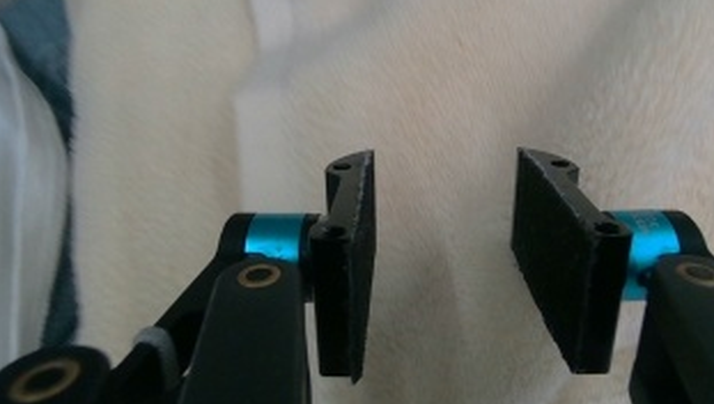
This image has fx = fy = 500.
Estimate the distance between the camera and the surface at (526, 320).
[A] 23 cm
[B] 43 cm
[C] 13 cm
C
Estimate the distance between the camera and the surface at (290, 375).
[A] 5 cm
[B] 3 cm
A
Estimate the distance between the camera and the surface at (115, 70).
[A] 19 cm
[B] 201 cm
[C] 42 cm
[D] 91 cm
A
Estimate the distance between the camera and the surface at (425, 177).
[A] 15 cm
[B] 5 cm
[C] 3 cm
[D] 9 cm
A
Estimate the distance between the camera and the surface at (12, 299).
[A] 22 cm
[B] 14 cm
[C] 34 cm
A
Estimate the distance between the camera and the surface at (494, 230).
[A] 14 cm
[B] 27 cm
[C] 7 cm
A
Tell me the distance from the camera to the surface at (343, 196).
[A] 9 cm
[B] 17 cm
A
